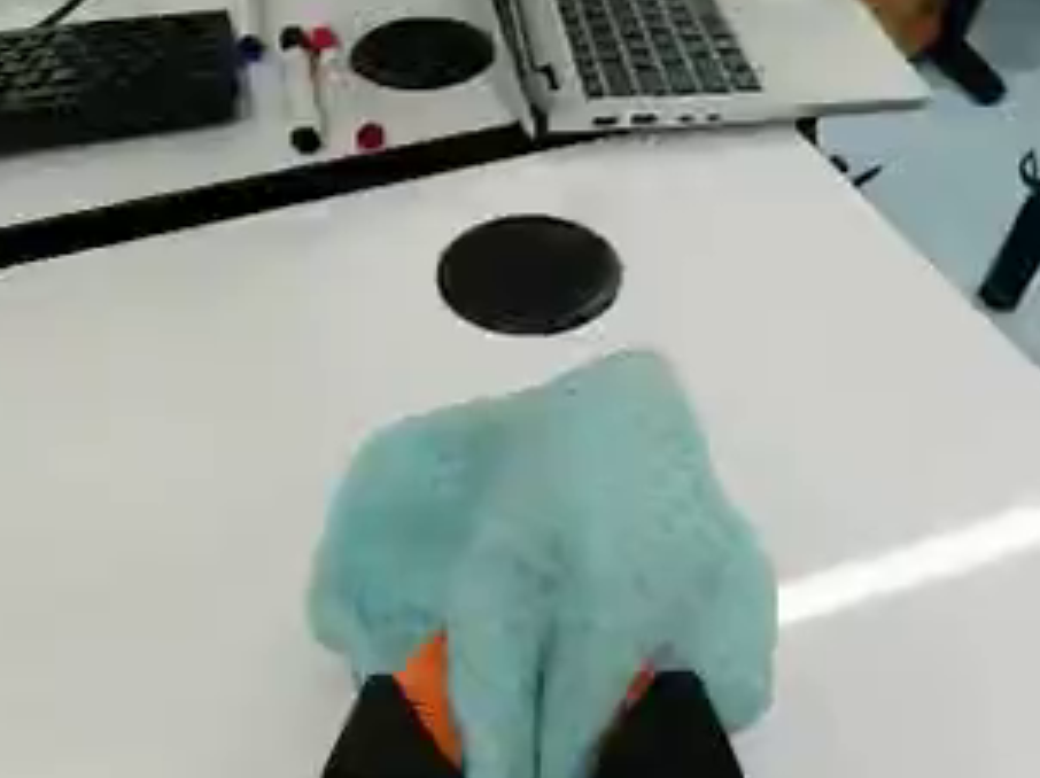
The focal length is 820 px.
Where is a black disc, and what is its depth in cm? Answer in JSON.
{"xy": [525, 273], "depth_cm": 40.2}
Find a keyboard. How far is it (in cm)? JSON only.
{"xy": [645, 29], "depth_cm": 51.1}
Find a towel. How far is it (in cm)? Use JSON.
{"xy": [563, 607], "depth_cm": 13.4}
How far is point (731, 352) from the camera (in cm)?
37.2
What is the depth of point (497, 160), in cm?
48.2
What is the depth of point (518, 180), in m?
0.45
